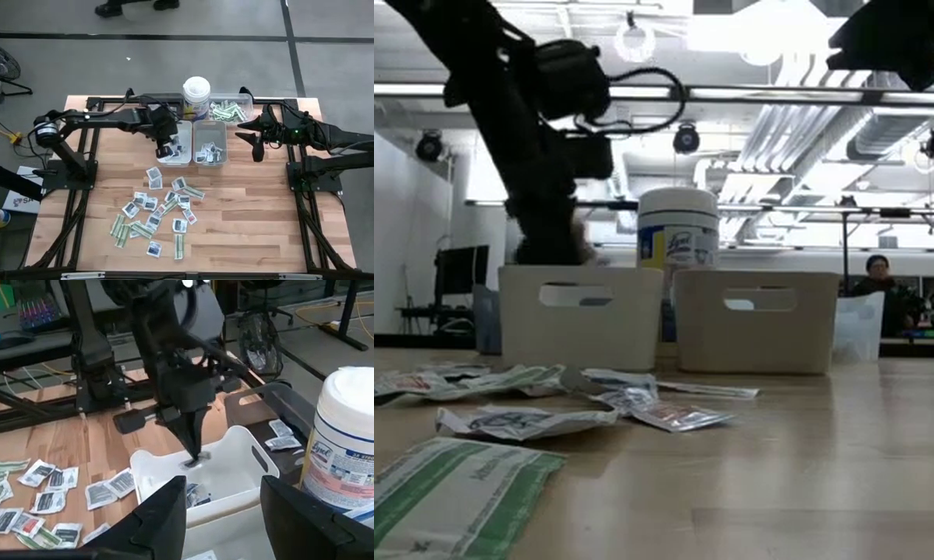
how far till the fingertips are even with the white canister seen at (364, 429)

168 mm

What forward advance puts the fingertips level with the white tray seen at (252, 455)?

326 mm

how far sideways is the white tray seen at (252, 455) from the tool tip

right by 74 mm

